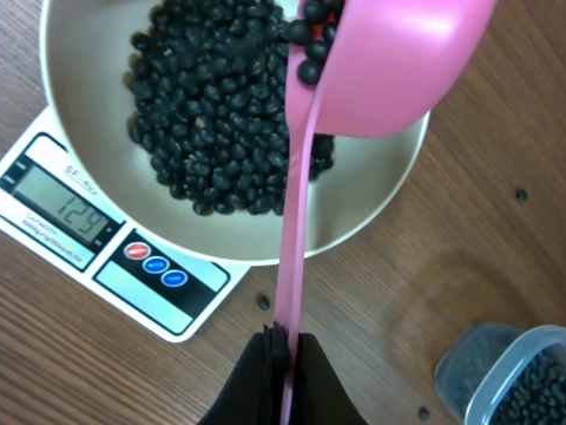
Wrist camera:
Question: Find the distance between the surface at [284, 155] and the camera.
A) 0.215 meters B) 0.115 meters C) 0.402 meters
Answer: A

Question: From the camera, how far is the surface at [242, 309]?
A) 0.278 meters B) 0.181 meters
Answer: A

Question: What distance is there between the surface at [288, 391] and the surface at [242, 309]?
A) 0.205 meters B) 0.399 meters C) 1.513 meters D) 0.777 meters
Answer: A

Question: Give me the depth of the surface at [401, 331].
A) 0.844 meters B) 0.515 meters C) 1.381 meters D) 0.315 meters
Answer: D

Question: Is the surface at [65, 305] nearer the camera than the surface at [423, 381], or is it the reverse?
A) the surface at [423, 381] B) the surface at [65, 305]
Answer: B

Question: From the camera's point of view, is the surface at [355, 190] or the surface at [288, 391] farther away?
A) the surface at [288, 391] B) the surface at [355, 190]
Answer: B

